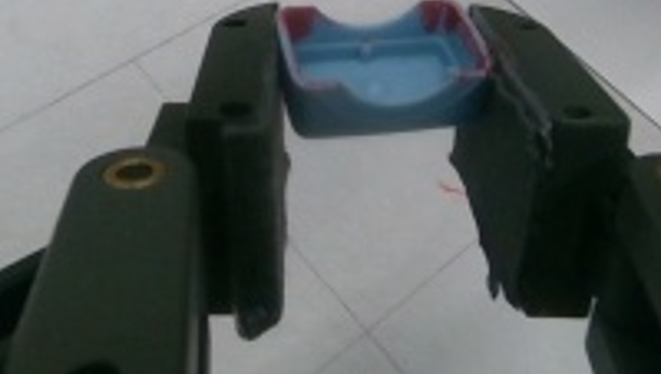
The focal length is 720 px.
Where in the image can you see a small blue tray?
[385, 67]

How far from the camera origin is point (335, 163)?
0.575 feet

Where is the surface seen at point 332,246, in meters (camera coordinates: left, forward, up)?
(0.000, 0.164, -0.013)

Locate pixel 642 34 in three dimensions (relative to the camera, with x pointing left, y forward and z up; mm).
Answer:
(-89, 203, 44)

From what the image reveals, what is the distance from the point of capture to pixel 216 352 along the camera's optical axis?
0.151m

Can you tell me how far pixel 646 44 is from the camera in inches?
7.92

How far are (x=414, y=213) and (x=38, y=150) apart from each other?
9.1 cm

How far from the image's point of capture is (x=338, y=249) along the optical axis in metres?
0.164

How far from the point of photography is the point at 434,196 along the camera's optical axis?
17.2cm

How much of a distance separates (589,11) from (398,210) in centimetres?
8.9

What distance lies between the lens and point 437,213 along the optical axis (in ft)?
0.559

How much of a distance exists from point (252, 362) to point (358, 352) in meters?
0.022

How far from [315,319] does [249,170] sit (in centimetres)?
8.4

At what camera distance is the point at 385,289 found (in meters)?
0.160

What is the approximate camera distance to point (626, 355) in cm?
7.9
